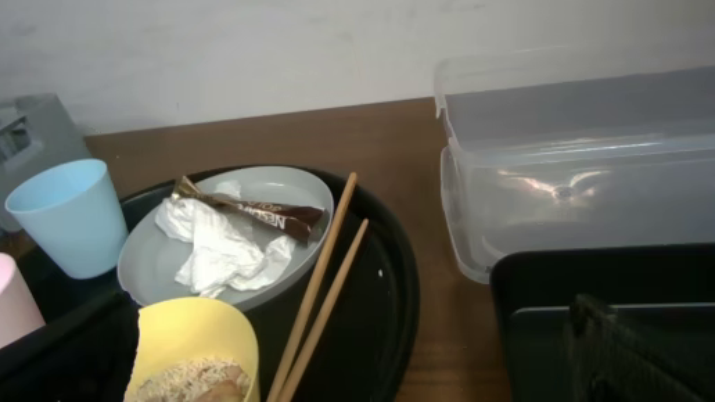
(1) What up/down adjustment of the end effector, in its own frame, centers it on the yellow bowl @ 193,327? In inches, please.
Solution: down 6
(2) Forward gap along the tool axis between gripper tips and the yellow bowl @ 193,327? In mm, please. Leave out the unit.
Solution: 137
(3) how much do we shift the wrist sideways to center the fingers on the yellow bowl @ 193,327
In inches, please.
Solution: left 4
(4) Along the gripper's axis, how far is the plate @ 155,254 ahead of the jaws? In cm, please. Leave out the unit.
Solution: 25
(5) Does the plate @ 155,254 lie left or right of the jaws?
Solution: left
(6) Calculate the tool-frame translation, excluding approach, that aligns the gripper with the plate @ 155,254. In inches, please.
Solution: left 7, down 7
